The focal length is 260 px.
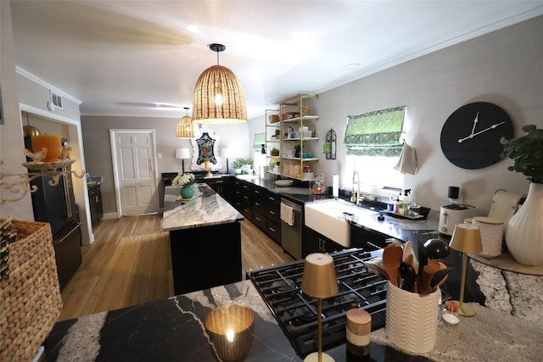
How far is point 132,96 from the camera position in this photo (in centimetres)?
398

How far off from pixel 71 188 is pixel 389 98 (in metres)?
4.21

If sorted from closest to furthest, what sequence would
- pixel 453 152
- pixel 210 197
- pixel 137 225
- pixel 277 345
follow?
pixel 277 345, pixel 453 152, pixel 210 197, pixel 137 225

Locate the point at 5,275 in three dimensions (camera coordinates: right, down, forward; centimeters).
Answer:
(-48, 17, 46)

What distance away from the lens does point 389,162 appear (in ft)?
9.56

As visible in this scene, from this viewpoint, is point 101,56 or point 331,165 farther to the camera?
point 331,165

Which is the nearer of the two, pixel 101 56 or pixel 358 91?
pixel 101 56

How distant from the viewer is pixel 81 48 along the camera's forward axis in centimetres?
214

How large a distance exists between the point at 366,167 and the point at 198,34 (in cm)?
234

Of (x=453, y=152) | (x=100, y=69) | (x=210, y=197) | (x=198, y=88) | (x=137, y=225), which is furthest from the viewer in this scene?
(x=137, y=225)

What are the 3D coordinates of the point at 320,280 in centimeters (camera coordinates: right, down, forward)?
(13, 26, 67)

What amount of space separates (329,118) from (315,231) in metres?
1.66

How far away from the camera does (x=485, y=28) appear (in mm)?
1868

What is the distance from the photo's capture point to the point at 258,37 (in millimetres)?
1985

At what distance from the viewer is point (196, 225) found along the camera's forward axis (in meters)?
2.32

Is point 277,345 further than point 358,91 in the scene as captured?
No

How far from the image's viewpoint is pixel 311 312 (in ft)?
3.31

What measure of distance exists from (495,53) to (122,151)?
6.52m

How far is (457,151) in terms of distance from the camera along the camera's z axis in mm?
2133

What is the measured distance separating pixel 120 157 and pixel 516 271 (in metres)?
6.71

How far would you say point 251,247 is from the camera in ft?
13.3

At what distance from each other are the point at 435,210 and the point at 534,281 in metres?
1.14

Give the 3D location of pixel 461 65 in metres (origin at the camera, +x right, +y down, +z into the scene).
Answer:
(1.53, -0.93, 2.08)
